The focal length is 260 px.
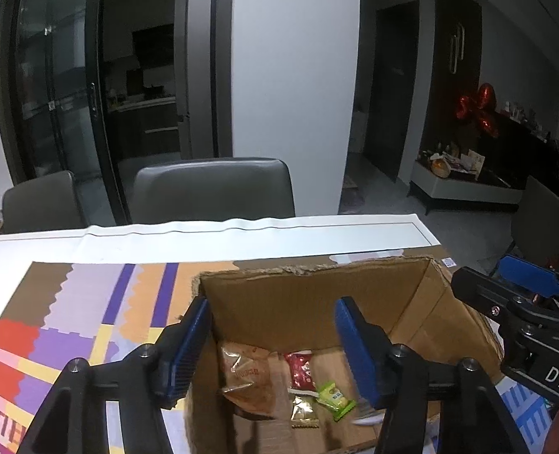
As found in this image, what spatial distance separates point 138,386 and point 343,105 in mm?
1315

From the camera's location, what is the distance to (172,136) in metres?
2.863

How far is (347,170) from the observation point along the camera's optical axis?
278.4 centimetres

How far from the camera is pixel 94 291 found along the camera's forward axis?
0.347 meters

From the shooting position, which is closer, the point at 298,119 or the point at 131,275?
the point at 131,275

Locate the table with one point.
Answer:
(26, 328)

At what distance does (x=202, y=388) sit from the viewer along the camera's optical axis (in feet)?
0.475

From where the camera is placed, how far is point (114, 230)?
0.497 meters

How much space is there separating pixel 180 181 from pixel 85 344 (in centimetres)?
39.1

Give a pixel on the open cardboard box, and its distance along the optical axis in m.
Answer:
[309, 303], 0.232 m

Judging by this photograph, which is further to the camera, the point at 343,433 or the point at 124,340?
the point at 124,340

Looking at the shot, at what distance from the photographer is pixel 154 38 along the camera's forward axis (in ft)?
7.386

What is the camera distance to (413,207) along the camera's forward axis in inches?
85.32

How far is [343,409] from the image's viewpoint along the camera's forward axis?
216 mm

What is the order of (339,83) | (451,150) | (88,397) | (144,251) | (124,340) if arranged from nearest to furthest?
(88,397) < (124,340) < (144,251) < (339,83) < (451,150)

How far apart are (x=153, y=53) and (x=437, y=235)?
374.0 centimetres

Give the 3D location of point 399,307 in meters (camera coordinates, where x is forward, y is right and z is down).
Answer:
(0.267, 0.142, 0.093)

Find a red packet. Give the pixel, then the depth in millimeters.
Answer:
(301, 371), 251 millimeters

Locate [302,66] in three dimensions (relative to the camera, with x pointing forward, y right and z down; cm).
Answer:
(101.2, 11.0, -73.8)

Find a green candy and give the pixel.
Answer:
(334, 396)

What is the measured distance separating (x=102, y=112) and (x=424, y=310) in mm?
1547
